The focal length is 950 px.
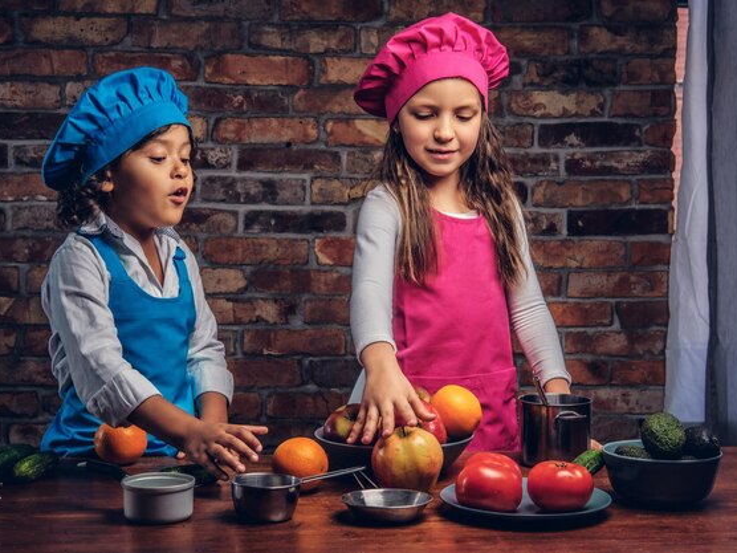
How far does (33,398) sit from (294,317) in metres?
0.75

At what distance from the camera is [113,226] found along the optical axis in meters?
1.93

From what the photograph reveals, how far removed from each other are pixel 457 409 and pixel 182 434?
439 mm

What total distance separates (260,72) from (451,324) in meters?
0.95

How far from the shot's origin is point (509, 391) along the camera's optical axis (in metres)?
2.11

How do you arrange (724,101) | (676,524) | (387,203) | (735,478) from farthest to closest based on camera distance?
(724,101)
(387,203)
(735,478)
(676,524)

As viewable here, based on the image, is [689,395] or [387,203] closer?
[387,203]

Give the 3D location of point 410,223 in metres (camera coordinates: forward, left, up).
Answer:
(2.00, -0.09, 0.11)

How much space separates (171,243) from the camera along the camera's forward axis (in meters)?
2.08

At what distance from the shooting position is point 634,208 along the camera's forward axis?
2.65m

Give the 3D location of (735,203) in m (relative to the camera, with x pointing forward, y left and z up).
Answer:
(2.38, -0.92, 0.18)

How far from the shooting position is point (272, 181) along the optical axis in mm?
2591

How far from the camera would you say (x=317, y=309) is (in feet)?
8.61

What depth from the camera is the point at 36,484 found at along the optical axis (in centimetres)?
141

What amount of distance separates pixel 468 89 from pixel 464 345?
55 centimetres

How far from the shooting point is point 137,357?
193 centimetres

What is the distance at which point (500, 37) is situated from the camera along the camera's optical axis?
2.60 meters

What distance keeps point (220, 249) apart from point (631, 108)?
1202 mm

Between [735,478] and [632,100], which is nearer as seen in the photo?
[735,478]

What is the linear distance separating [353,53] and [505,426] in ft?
3.65

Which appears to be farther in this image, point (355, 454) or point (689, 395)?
point (689, 395)

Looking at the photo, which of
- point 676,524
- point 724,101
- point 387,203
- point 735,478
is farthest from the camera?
point 724,101

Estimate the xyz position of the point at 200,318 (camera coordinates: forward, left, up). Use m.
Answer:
(2.10, 0.37, -0.09)
